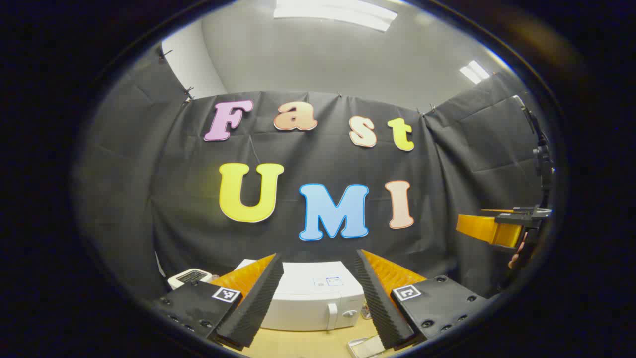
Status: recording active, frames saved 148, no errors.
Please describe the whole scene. A round fisheye view shows a space hung with black cloth, with large colourful letters spelling "Fast UMI" on it. Below the letters, a white box-like object sits on a light brown surface between two black and orange gripper fingers. Lights are on in the pale ceiling above.
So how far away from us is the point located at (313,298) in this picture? Approximately 34.4 centimetres.
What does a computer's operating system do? It manages the computer's hardware and lets other programs run on it.
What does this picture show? It shows a fisheye view from a gripper facing a black curtain with colourful letters on it and a white box-like object in front.
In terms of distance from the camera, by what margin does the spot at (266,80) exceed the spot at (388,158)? Approximately 97.0 centimetres.
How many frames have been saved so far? 148 frames.
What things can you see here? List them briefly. There are colourful letters on a black cloth, a white box-shaped object, two gripper fingers, square black-and-white markers and ceiling lights.
